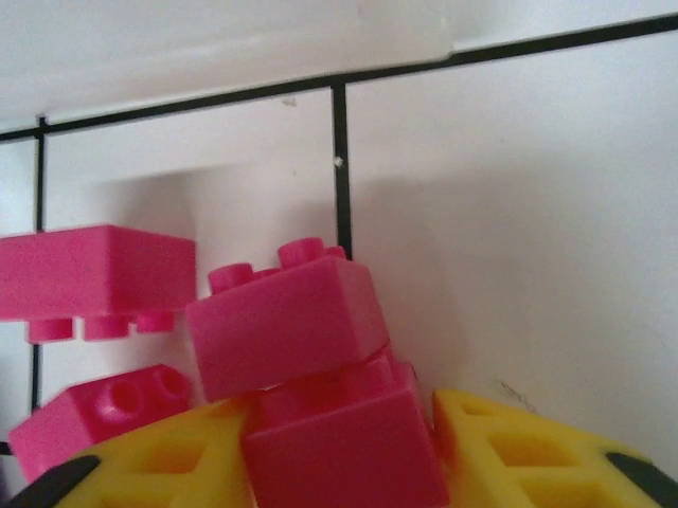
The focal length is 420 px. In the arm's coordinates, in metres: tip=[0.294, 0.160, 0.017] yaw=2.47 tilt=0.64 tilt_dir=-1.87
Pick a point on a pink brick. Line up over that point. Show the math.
Pink brick: at (339, 450)
Going straight down, the gripper lands at: (347, 412)
Error right in the image ≈ 0.005 m
Error up in the image ≈ 0.000 m
Image right, in the arm's axes = (cos(yaw), sin(yaw)) = (cos(2.47), sin(2.47)) = (-0.783, 0.622)
Image up, in the arm's axes = (-sin(yaw), cos(yaw)) = (-0.622, -0.783)
Move = error right * image right + error up * image up = 0.005 * (-0.783, 0.622) + 0.000 * (-0.622, -0.783) = (-0.004, 0.003) m
Target = tip + move = (0.294, 0.160) + (-0.004, 0.003) = (0.290, 0.163) m
Length of the move = sqrt((-0.004)^2 + 0.003^2) = 0.005 m
Lined up already (within 0.02 m)? 0.005 < 0.02, so yes
